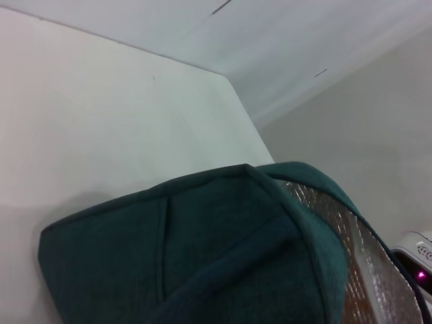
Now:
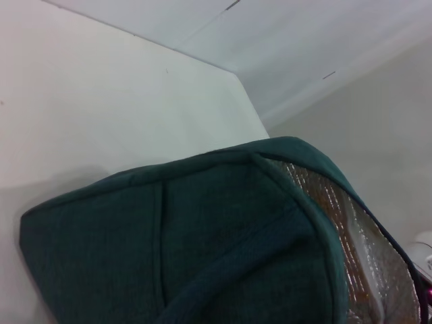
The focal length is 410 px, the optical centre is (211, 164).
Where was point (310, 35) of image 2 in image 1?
[299, 35]
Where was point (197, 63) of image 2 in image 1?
[185, 68]
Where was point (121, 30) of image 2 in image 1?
[105, 39]
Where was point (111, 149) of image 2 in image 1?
[98, 163]
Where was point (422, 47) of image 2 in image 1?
[411, 41]
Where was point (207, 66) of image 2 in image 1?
[196, 70]
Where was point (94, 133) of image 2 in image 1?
[81, 148]
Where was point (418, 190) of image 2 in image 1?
[412, 185]
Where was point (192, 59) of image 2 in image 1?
[180, 64]
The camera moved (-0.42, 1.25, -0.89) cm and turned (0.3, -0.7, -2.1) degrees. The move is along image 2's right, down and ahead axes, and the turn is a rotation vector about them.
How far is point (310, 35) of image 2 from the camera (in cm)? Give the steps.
Match in image 1: (299, 35)
Lens distortion: small
Corrected for the turn = (299, 35) rotated by (-0.3, 0.7, 2.1) degrees = (309, 40)
Shift in y = 40 - 35 = 5 px, too small to triangulate
Depth: about 81.2 cm
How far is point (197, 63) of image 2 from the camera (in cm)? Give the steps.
Match in image 1: (185, 68)
Lens distortion: small
Corrected for the turn = (185, 68) rotated by (-0.3, 0.7, 2.1) degrees = (194, 70)
Shift in y = 70 - 63 = 7 px, too small to triangulate
Depth: about 71.6 cm
